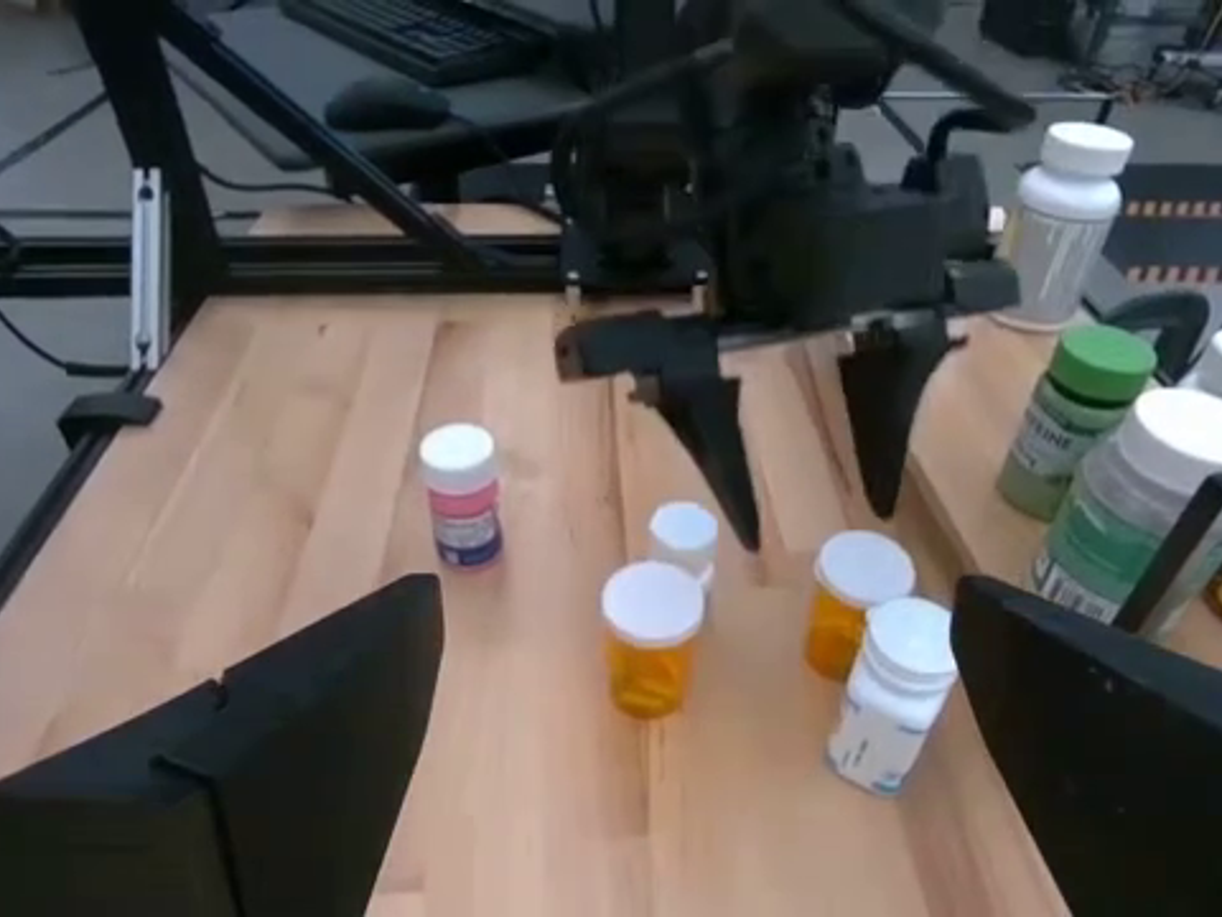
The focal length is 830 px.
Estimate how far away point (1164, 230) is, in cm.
284.4
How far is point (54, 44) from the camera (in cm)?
392.5
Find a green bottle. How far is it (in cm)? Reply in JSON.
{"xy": [1103, 360], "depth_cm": 39.6}
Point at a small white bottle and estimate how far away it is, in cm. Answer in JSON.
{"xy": [905, 671], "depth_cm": 32.7}
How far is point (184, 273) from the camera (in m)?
0.658
